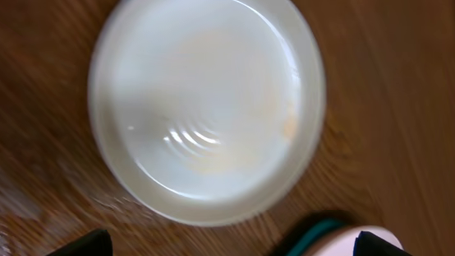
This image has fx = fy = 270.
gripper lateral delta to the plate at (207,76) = 1.9 centimeters left
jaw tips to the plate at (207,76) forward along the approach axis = 14.1 centimeters
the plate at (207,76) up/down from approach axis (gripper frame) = 3.1 centimeters up
